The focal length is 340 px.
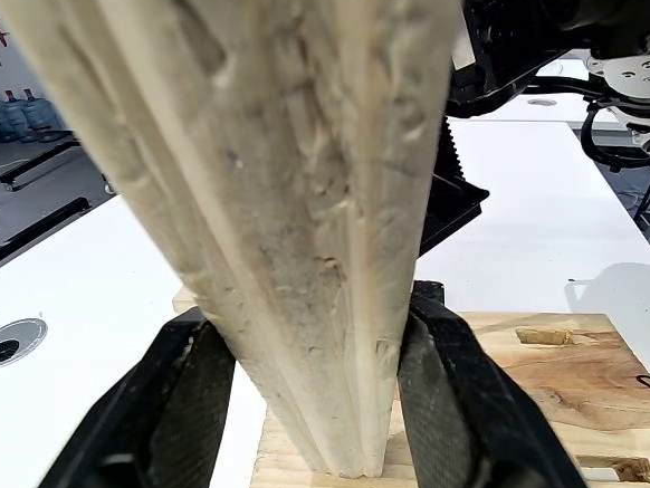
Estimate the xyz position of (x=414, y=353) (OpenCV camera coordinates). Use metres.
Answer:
(0.020, 0.024, 0.072)

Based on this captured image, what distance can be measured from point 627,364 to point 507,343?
6.7cm

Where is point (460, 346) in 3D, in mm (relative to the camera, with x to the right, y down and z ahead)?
(26, 20, 64)

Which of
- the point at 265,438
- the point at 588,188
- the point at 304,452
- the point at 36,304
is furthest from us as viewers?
the point at 588,188

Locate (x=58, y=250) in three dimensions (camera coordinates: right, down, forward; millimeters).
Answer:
(-285, 8, 363)

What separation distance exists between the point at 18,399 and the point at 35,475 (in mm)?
64

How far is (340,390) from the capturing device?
82 mm

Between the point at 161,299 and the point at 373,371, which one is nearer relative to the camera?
the point at 373,371

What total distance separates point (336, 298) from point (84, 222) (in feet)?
1.487

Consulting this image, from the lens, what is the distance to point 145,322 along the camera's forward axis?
0.280 meters

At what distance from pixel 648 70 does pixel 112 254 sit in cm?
43.1

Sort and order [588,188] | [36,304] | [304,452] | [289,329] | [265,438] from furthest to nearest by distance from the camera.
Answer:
[588,188]
[36,304]
[265,438]
[304,452]
[289,329]

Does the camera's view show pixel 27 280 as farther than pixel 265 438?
Yes

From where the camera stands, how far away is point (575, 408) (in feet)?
0.588

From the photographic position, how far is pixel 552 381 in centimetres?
19.3

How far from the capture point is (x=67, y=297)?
304 millimetres

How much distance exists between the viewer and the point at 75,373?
0.241 meters

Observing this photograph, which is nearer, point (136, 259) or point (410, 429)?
point (410, 429)

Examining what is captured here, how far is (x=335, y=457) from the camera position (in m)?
0.118

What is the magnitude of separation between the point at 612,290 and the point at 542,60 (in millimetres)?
262

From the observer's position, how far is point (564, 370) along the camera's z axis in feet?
0.649

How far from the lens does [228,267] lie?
0.184 ft

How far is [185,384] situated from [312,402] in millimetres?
39
